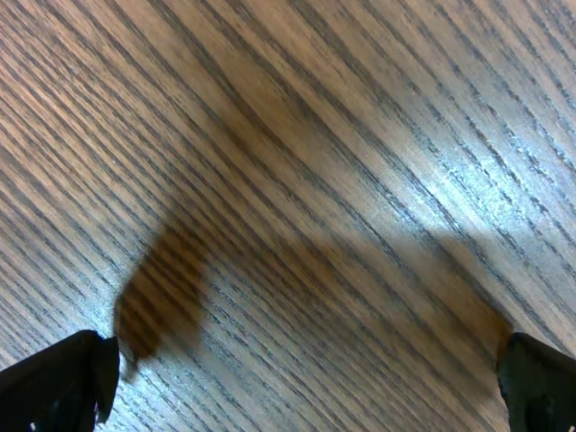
[request] At what distance from the camera does the surface at 162,22 appear? Answer in a sentence.
[reply] I'd estimate 8.6 cm.
[request] How far off is the surface at 13,391 from whoever took this picture? Tell me briefly.
[reply] Close to 7.0 cm.
[request] Is the surface at 443,318 more than 4.6 cm from where the picture was taken?
[reply] yes
[request] If you stretched a string from the surface at 13,391 straight to the surface at 531,297, how long would it be? Tell me briefly.
[reply] About 11.1 cm, straight-line.
[request] Report the point-to-point distance between the surface at 522,183 and the surface at 495,376. Answer in a sentence.
[reply] The distance is about 5.0 cm.
[request] What distance is there between the surface at 105,372 and the surface at 443,318? Tell me briefly.
[reply] Roughly 8.6 cm.
